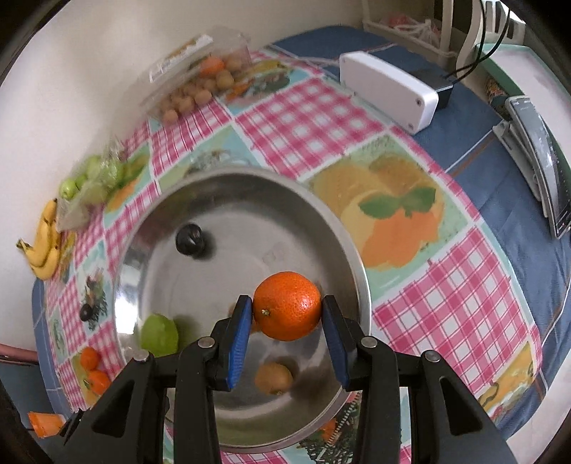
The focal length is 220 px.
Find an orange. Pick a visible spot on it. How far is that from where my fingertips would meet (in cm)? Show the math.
Where the fingertips would meet: at (286, 305), depth: about 12.9 cm
Orange: at (286, 300), depth: about 10.9 cm
Ahead = object depth - fingertip depth = 10.9 - 12.9 = -2.0 cm
Right of the fingertips: about 0.0 cm
Down from the fingertips: about -0.9 cm
Straight-line distance = sqrt(ahead^2 + right^2 + down^2) = sqrt((-2.0)^2 + 0.0^2 + (-0.9)^2) = 2.2 cm
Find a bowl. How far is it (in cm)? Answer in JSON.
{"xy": [262, 224], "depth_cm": 17.7}
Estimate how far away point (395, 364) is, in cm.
6.0
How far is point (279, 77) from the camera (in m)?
0.23
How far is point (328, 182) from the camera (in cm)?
17.6
